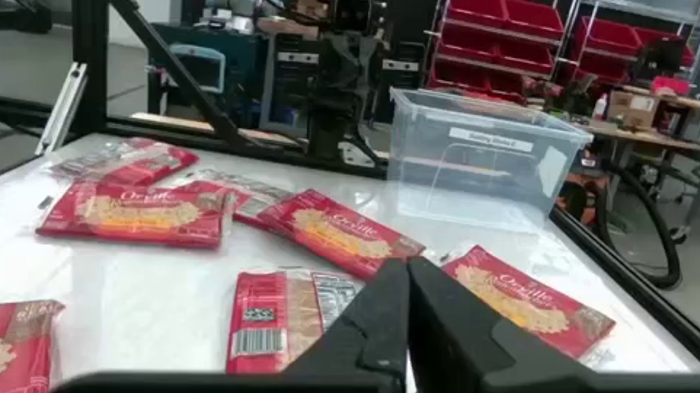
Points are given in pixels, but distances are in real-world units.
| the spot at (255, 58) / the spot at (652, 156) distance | 297cm |
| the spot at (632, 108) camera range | 325cm |
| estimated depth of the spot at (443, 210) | 61cm |
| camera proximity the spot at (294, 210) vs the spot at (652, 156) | The spot at (294, 210) |
